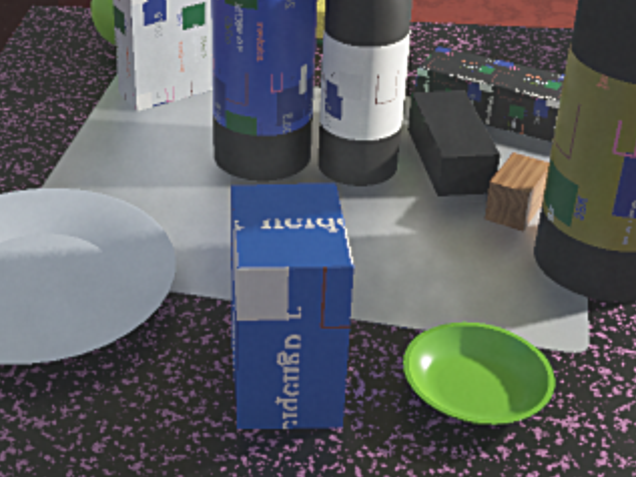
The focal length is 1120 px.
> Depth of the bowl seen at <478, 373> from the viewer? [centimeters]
69
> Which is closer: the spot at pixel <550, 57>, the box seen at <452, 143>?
box seen at <452, 143>
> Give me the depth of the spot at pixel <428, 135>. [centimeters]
85
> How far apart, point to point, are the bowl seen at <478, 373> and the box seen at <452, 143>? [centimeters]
21
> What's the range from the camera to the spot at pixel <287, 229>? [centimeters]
60
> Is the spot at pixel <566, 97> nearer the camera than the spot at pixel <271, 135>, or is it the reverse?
spot at pixel <566, 97>
